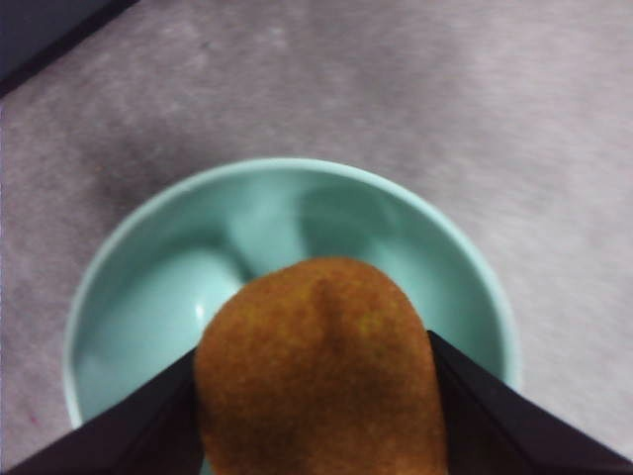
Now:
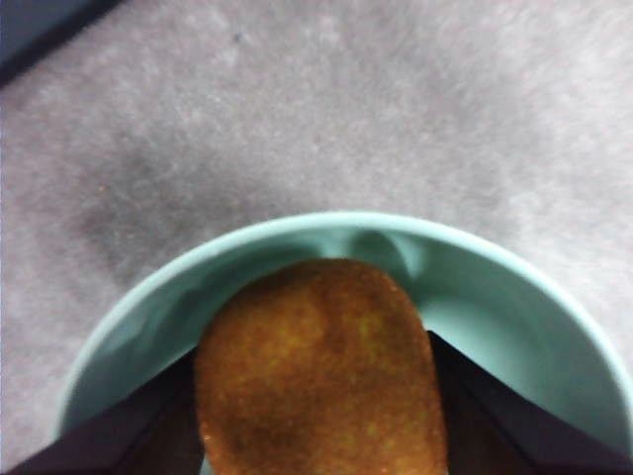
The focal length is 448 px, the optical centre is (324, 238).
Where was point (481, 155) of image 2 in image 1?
[403, 135]
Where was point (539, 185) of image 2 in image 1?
[450, 158]
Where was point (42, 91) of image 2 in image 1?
[48, 90]
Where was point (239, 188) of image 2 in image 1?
[211, 166]
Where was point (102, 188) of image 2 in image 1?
[99, 168]
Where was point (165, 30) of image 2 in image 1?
[148, 40]
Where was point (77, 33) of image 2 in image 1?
[77, 43]
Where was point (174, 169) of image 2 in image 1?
[158, 151]
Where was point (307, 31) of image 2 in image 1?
[260, 39]
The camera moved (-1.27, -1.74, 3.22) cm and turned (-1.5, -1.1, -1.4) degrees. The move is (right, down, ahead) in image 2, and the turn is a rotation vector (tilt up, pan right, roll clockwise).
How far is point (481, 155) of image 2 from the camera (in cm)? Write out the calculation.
Match in image 1: (403, 135)
Lens distortion: small
With the camera's turn undone = (403, 135) rotated by (1.5, 1.1, 1.4) degrees = (415, 124)
Parallax in x = 415 - 481 = -66 px
Pixels from centre = 415 - 324 = 91 px
Depth = (focal length × move right - pixels from centre × move ahead) / parallax = (448 × (-1.27) - 91 × 3.22) / (-66) = (-568.96 - 293.02) / (-66) = -861.98 / (-66) = 13.1 cm
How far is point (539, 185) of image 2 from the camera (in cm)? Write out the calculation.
Match in image 1: (450, 158)
Lens distortion: small
With the camera's turn undone = (450, 158) rotated by (1.5, 1.1, 1.4) degrees = (462, 149)
Parallax in x = 462 - 539 = -77 px
Pixels from centre = 462 - 324 = 138 px
Depth = (focal length × move right - pixels from centre × move ahead) / parallax = (448 × (-1.27) - 138 × 3.22) / (-77) = (-568.96 - 444.36) / (-77) = -1013.32 / (-77) = 13.2 cm
